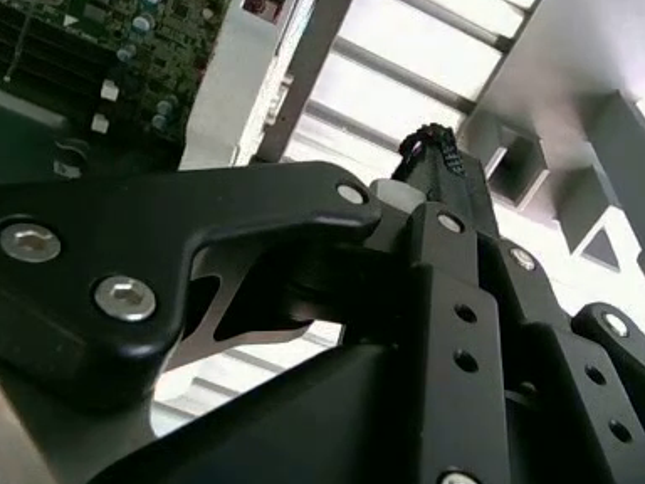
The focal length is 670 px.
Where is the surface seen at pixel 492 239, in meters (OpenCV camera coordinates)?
(0.034, 0.000, 0.129)

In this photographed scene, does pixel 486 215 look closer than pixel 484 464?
No

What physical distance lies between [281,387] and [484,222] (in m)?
0.072

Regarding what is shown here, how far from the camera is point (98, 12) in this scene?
0.337 m

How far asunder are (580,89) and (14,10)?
294mm

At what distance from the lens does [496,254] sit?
125mm

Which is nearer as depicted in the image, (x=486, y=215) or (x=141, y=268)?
(x=141, y=268)

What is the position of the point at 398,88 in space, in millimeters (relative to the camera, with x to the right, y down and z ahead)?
(42, -85, 363)

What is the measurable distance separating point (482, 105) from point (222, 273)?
0.945 ft

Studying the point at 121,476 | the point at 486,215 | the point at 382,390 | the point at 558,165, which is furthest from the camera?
the point at 558,165

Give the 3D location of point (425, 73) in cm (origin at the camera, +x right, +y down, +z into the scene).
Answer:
(5.6, -9.2, 35.6)

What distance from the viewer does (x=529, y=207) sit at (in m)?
0.390

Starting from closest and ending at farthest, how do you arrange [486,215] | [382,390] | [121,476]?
[121,476], [382,390], [486,215]

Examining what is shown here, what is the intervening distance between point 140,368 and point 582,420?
5.4 centimetres

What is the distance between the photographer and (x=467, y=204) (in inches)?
5.62

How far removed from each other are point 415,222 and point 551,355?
3.6 centimetres

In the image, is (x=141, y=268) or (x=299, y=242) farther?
(x=299, y=242)

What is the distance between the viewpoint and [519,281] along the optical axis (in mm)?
118

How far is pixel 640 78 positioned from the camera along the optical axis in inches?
13.23

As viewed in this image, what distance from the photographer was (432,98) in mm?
364

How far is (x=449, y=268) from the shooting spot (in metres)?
0.108

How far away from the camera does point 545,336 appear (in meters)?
0.101

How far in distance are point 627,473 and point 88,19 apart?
0.338 m
